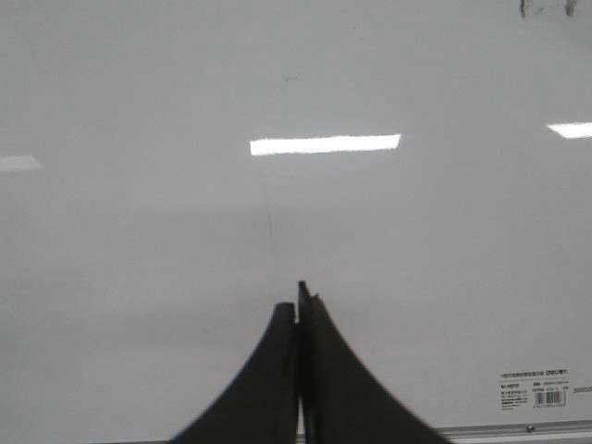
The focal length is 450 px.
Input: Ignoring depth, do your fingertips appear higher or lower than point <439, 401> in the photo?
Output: higher
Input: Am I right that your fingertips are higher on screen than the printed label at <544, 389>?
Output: yes
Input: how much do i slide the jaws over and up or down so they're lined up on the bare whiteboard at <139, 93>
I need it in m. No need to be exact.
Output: left: 0.11 metres, up: 0.04 metres
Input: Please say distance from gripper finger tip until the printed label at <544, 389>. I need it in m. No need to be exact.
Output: approximately 0.28 metres
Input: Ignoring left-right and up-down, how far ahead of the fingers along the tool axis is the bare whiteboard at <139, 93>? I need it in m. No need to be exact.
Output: approximately 0.22 metres
